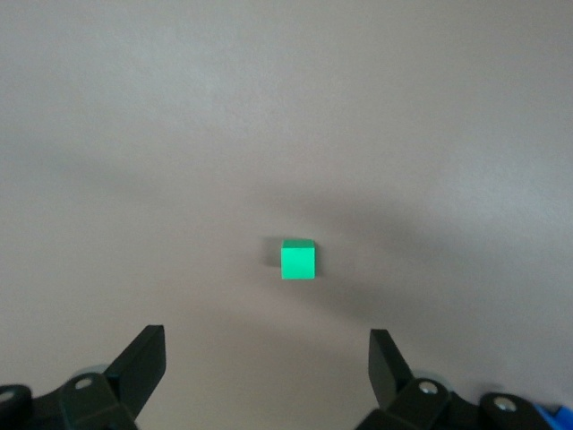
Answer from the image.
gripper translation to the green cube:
Right by 0.019 meters, up by 0.009 meters, forward by 0.201 meters.
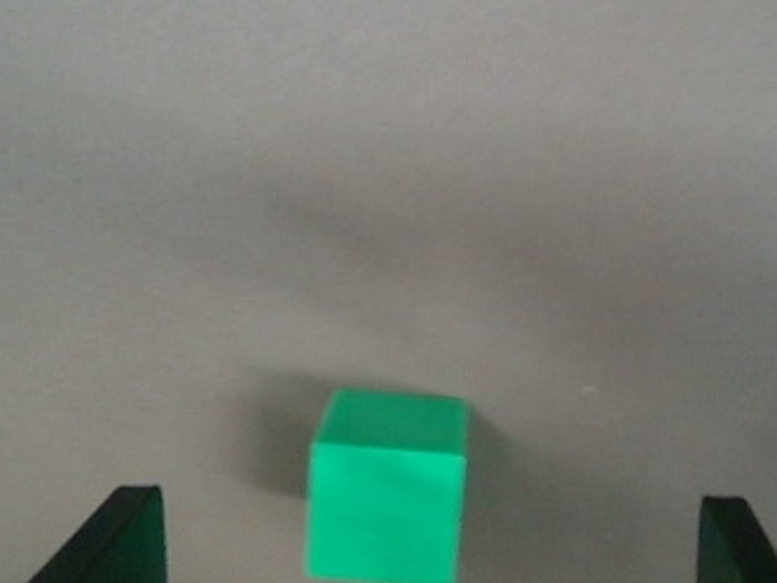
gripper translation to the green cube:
Left by 0.011 meters, up by 0.006 meters, forward by 0.035 meters.
